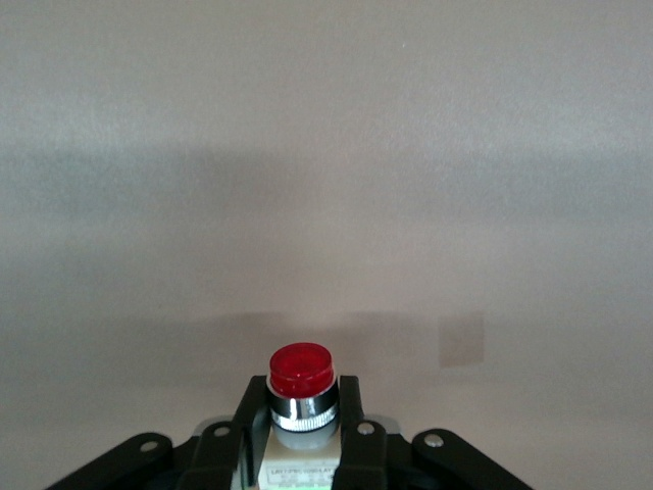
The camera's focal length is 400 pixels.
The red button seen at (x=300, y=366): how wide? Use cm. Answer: The red button seen at (x=300, y=366): about 2.2 centimetres.
